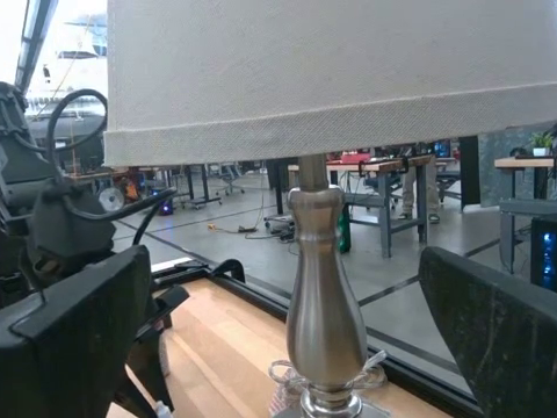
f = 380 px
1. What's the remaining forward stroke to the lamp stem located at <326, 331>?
Around 0.117 m.
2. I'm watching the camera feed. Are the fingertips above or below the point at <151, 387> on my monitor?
Above.
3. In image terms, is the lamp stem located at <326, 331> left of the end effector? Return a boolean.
False
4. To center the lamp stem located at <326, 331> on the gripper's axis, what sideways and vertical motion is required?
0.046 m right / 0.116 m down.
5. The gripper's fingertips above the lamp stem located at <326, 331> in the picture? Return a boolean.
True.
